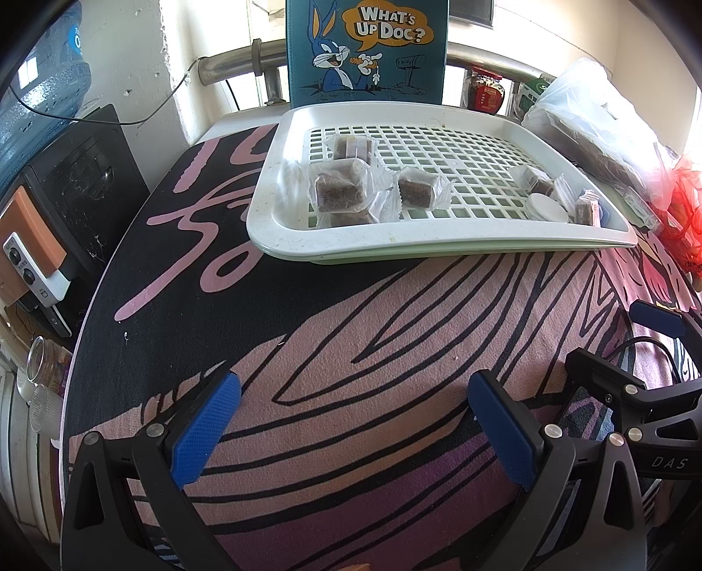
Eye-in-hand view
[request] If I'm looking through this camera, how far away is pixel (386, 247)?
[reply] 11.4 cm
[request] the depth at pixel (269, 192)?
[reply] 13.9 cm
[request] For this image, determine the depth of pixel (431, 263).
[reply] 15.5 cm
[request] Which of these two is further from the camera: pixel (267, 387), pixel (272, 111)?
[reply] pixel (272, 111)
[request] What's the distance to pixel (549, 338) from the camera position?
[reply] 12.3 cm
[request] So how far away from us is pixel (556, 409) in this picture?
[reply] 9.8 cm
